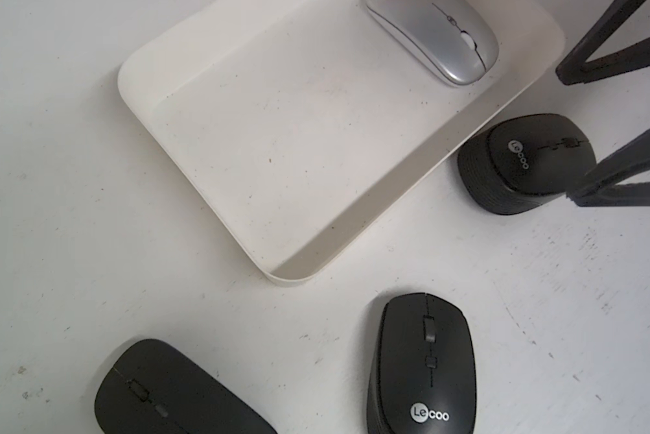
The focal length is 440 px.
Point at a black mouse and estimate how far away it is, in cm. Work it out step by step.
Position in the image: (422, 381)
Endpoints: (369, 379), (476, 393)
Span in the image = sqrt((476 - 369)^2 + (393 - 379)^2) = 108 px
Physical span: about 5.9 cm
Distance from the camera = focal length * physical span / span in the image = 440 * 5.9 / 108 = 24.0 cm
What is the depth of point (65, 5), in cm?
35.3
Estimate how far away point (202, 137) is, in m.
0.32
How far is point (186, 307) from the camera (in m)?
0.28
